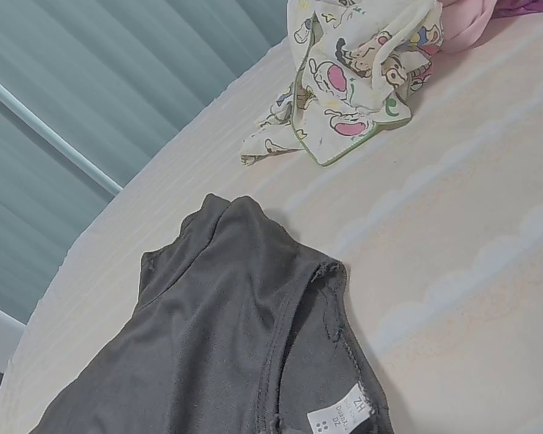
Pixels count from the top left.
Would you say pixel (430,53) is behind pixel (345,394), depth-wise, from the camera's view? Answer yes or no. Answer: Yes
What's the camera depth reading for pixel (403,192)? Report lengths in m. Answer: 0.20 m
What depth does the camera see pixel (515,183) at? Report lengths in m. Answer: 0.15 m
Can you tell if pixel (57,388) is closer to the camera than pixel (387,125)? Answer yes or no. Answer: No
